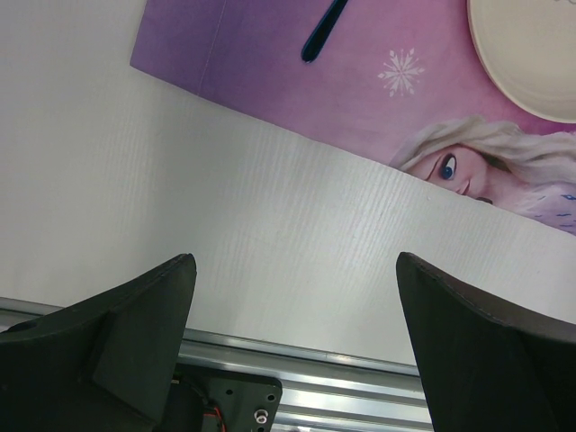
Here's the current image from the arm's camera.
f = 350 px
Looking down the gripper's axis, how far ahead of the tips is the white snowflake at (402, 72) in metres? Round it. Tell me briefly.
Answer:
About 0.17 meters, forward only.
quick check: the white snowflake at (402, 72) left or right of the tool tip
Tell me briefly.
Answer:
Right.
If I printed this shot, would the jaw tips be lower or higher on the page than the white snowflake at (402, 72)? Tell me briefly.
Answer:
The jaw tips are lower in the shot.
